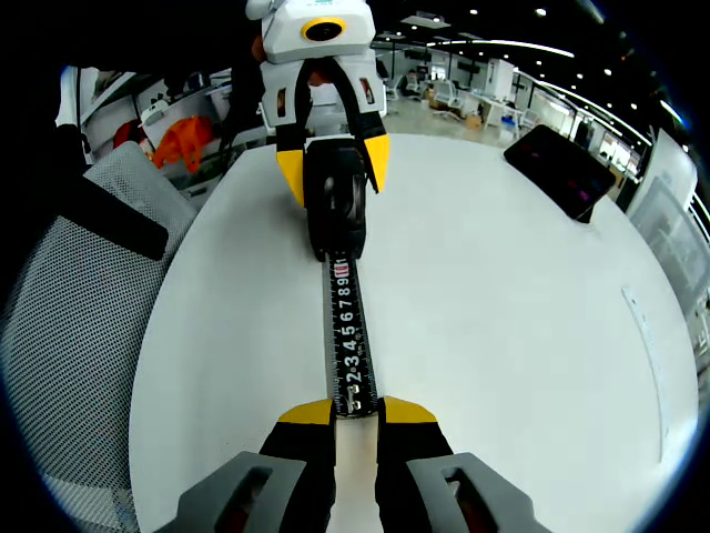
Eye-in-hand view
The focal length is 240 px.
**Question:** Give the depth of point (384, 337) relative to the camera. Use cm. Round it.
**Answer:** Close to 16 centimetres.

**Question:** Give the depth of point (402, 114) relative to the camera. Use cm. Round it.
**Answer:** Close to 306 centimetres.

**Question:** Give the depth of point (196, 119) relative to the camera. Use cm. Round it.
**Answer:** Close to 67 centimetres.

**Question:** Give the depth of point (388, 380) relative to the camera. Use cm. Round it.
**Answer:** Close to 14 centimetres.

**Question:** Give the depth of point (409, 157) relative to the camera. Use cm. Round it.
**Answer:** Close to 34 centimetres.

